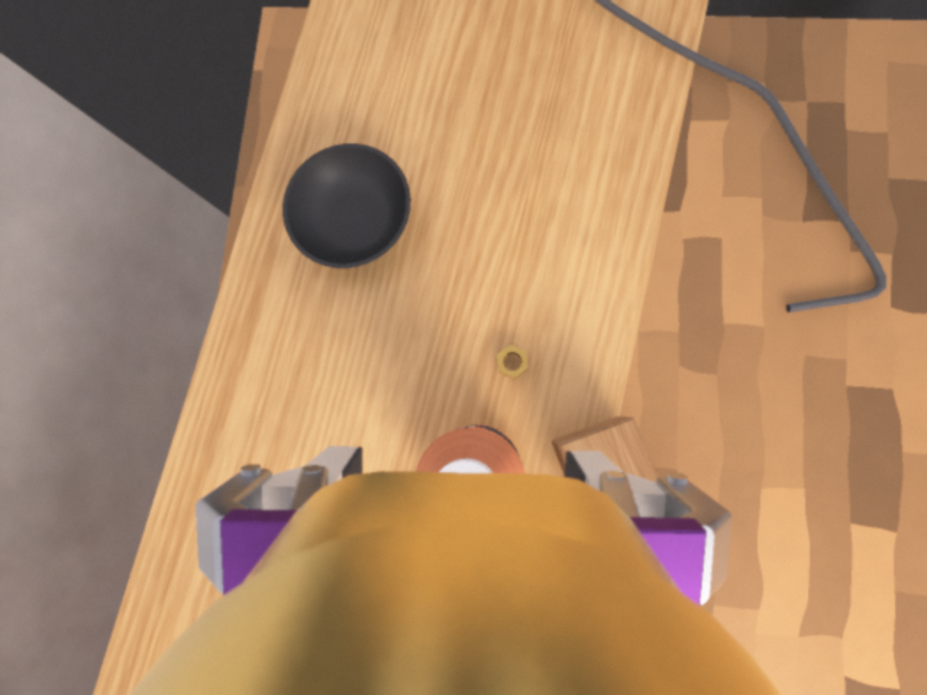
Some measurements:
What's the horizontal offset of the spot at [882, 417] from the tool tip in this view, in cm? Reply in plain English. My estimate is 26 cm to the right.
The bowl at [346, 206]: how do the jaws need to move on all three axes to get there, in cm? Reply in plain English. 8 cm to the left, 11 cm up and 22 cm forward from the fingertips.
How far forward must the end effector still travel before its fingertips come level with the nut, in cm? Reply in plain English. 18 cm ahead.
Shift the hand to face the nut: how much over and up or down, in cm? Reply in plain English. The move is 3 cm to the right and 1 cm up.
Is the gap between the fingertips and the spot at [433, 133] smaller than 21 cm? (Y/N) N
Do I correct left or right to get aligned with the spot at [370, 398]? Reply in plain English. That's left.
